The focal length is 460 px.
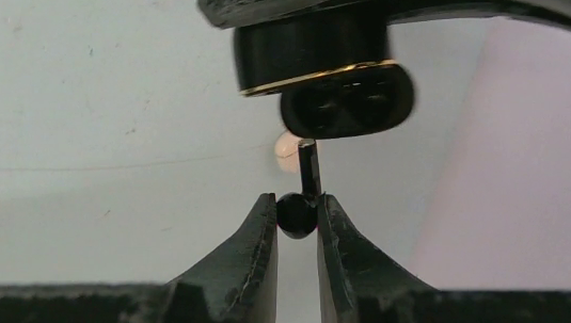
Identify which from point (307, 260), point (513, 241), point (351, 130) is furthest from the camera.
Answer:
point (513, 241)

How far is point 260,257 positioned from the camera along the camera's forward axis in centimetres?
9.0

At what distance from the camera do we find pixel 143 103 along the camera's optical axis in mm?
359

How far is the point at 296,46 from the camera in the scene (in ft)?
0.421

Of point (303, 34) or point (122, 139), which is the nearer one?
point (303, 34)

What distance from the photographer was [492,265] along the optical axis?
69.7cm

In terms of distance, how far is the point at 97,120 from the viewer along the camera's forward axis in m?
0.341

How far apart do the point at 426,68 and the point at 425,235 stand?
31.0 centimetres

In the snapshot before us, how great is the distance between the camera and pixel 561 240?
2.053ft

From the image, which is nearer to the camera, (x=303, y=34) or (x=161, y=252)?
(x=303, y=34)

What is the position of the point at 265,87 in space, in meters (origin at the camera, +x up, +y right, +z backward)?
(0.023, -0.006, -0.141)

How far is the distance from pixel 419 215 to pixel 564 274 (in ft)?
0.720

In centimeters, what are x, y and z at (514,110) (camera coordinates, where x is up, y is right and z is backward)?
(7.5, 33.7, -65.9)

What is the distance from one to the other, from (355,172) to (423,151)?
152 millimetres

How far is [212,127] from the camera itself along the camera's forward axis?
1.345 ft

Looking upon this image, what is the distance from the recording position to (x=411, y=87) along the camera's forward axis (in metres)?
0.144

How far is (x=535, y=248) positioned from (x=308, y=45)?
2.145ft

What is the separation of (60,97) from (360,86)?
0.810 feet

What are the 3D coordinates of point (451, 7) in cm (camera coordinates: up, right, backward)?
(4.3, 4.6, -12.4)

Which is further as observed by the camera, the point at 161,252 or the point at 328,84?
the point at 161,252

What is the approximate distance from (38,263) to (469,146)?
23.77 inches

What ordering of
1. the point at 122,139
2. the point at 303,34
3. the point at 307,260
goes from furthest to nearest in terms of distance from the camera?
the point at 307,260 > the point at 122,139 > the point at 303,34

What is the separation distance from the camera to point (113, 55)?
0.328m
